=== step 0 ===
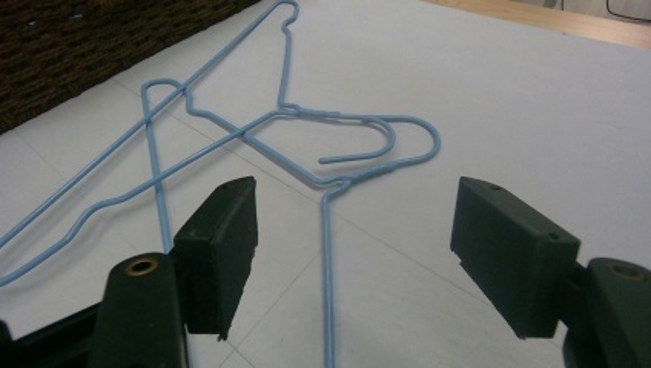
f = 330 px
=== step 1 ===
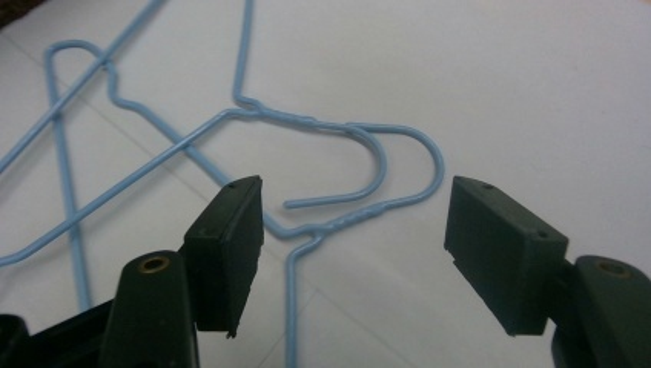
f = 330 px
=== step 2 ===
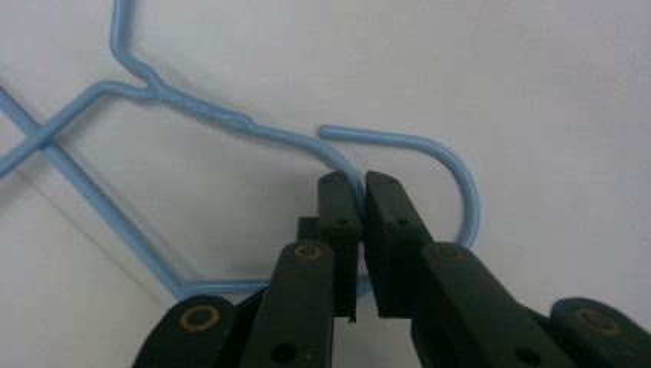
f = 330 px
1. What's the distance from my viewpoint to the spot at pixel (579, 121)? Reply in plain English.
The spot at pixel (579, 121) sits 109 millimetres from the camera.
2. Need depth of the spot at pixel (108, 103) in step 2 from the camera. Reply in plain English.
The depth at the spot at pixel (108, 103) in step 2 is 115 millimetres.
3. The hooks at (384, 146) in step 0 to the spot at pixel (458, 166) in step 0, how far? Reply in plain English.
The Euclidean distance from the hooks at (384, 146) in step 0 to the spot at pixel (458, 166) in step 0 measures 52 millimetres.
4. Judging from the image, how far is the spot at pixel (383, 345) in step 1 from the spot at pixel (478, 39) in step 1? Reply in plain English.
Taking depth into account, the spot at pixel (383, 345) in step 1 and the spot at pixel (478, 39) in step 1 are 206 millimetres apart.
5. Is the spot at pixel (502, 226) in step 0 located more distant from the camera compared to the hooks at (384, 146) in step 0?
no
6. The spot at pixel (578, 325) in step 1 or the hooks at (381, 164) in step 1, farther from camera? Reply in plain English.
Ranking the spot at pixel (578, 325) in step 1 and the hooks at (381, 164) in step 1 by depth, the farther comes out as the hooks at (381, 164) in step 1.
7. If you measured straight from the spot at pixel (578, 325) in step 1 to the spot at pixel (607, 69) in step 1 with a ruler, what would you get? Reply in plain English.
The spot at pixel (578, 325) in step 1 and the spot at pixel (607, 69) in step 1 are 231 millimetres apart.
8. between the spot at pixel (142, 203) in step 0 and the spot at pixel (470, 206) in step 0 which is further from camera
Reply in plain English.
Between the spot at pixel (142, 203) in step 0 and the spot at pixel (470, 206) in step 0, the greater distance from the camera belongs to the spot at pixel (142, 203) in step 0.
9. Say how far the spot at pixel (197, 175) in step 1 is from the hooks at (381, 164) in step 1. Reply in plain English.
The spot at pixel (197, 175) in step 1 and the hooks at (381, 164) in step 1 sit about 104 millimetres from each other.
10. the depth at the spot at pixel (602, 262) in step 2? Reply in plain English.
The range from the camera to the spot at pixel (602, 262) in step 2 is 110 millimetres.
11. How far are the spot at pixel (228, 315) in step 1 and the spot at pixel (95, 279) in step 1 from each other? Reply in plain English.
The distance separating the spot at pixel (228, 315) in step 1 and the spot at pixel (95, 279) in step 1 is roughly 134 millimetres.
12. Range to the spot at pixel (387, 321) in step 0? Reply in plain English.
Seen from the camera, the spot at pixel (387, 321) in step 0 lies at a depth of 165 millimetres.
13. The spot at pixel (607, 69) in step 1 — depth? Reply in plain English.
From the lens, the spot at pixel (607, 69) in step 1 is about 216 millimetres away.
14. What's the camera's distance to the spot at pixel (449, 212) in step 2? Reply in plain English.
The distance between the lens and the spot at pixel (449, 212) in step 2 is 111 millimetres.
